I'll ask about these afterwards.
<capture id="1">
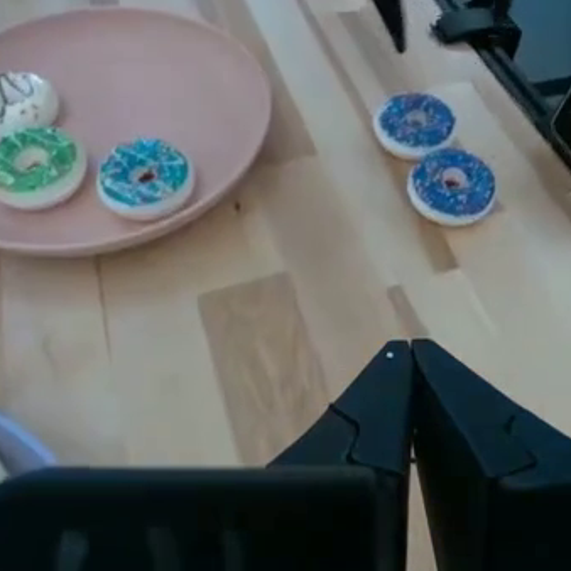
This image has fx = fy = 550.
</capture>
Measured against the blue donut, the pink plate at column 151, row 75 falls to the left in the image.
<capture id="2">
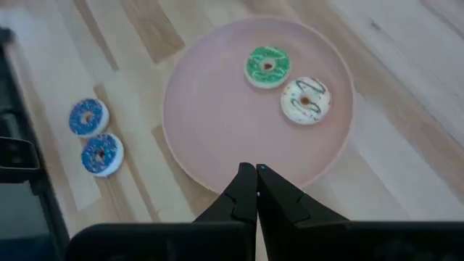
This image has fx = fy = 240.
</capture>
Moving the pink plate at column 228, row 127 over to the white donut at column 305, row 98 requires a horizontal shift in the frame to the right.
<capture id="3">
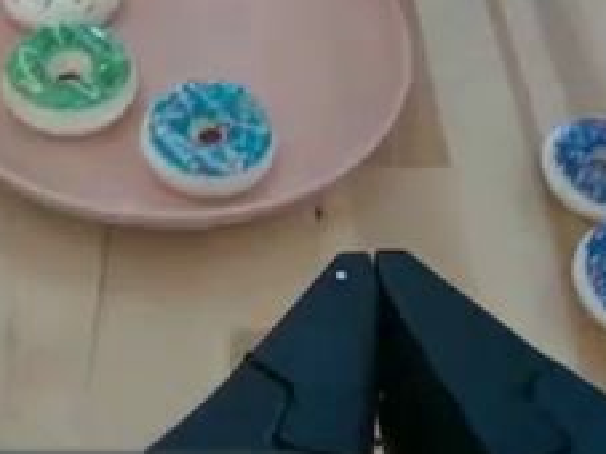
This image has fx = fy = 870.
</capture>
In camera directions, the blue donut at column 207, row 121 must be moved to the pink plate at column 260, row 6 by 1.7 centimetres right, 5.3 centimetres up and 6.3 centimetres forward.
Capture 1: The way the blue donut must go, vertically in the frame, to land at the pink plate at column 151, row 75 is up.
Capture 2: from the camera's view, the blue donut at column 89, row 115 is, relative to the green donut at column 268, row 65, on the left.
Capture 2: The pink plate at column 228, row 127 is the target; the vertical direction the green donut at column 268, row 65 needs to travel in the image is down.
